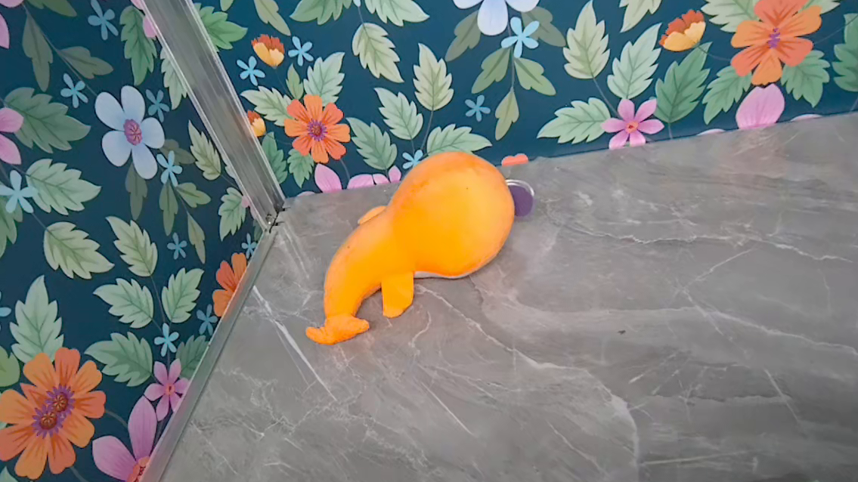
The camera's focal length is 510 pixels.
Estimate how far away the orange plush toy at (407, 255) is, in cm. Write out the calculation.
Physical size ≈ 22.4 cm
Opposite edges: (317, 341), (498, 170)
Apparent size = √((498 − 317)² + (341 − 170)²) = 249 px
Distance from the camera = focal length × physical size / apparent size = 510 × 22.4 / 249 = 45.9 cm
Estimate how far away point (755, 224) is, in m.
0.44
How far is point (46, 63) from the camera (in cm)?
46.4
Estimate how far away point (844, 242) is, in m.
0.40
